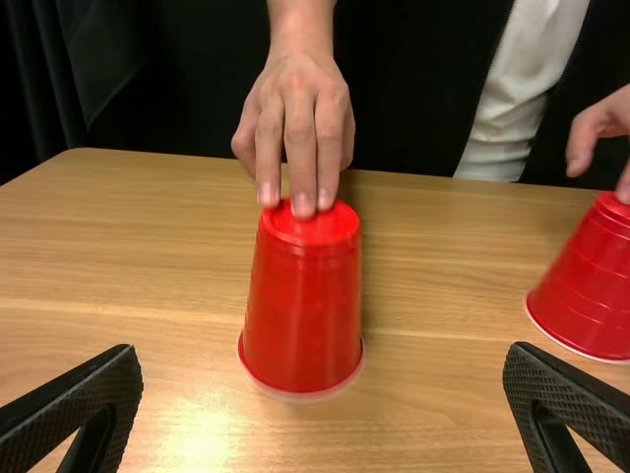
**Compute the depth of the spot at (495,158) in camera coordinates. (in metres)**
0.643m

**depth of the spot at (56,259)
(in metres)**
0.363m

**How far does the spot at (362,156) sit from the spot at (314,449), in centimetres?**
51.5cm

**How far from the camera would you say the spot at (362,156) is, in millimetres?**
663mm

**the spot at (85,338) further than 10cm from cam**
yes

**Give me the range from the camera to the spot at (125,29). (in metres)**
0.601m

